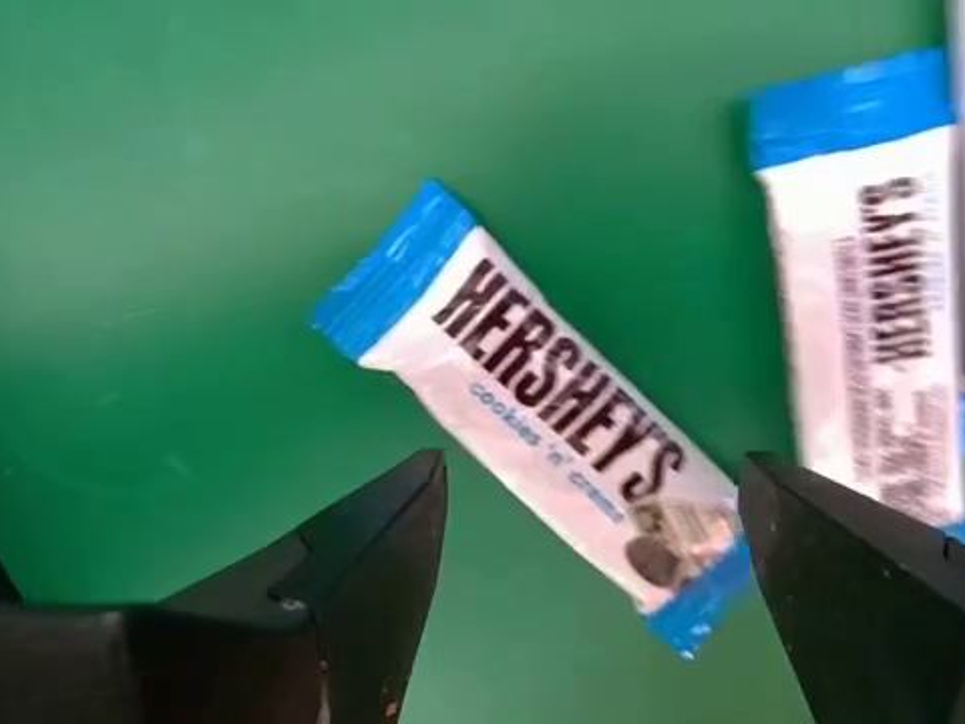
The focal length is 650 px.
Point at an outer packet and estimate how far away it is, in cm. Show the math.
Location: (439, 318)
Opposite edges: (373, 253), (745, 584)
Size in pixels = √((745 − 373)² + (584 − 253)²) = 498 px
Actual size ≈ 9.3 cm
Depth = focal length × actual size / size in pixels = 650 × 9.3 / 498 = 12.1 cm
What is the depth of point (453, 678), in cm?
14.5
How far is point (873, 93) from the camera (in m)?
0.101
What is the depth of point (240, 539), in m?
0.135
